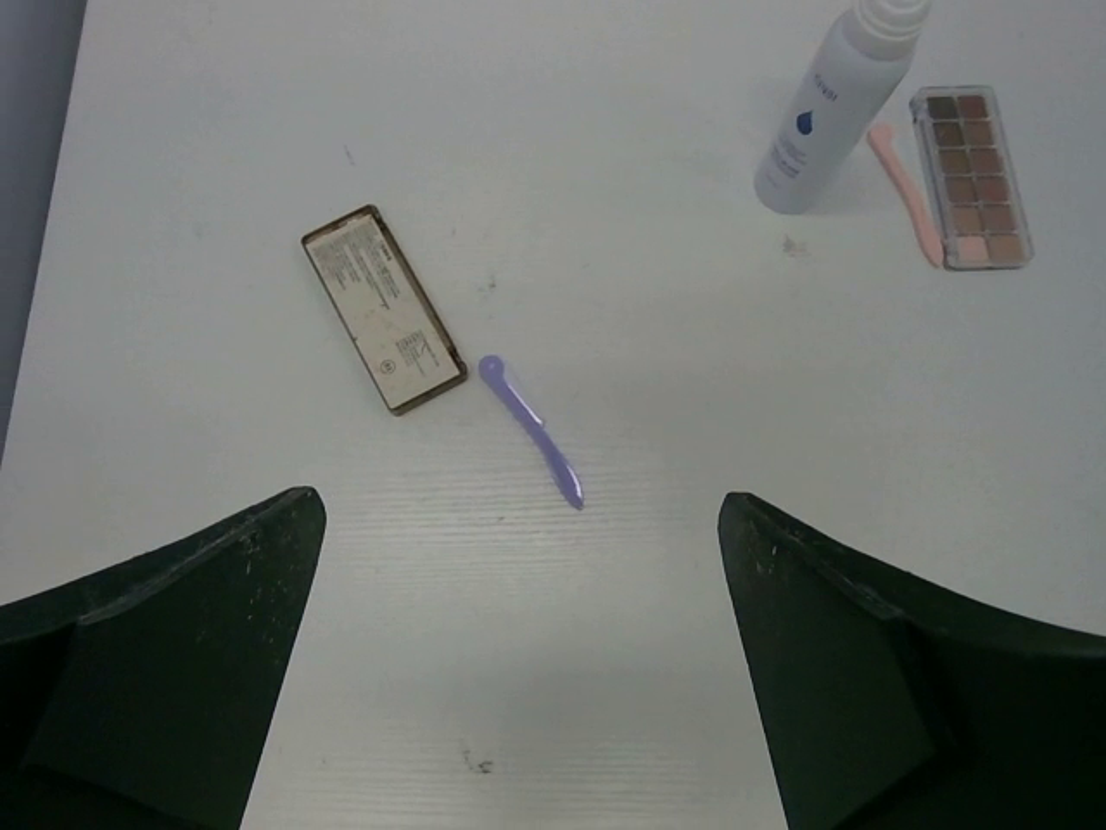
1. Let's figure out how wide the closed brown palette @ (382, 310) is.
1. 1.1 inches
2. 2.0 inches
2
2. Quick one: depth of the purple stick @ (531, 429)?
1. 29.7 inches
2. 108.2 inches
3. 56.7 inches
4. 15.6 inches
4
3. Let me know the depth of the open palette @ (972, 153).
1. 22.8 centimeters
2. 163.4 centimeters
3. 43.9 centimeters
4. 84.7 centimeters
3
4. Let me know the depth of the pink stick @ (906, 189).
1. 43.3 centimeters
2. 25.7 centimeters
1
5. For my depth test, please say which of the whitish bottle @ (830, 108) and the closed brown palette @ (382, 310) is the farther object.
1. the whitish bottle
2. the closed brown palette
2
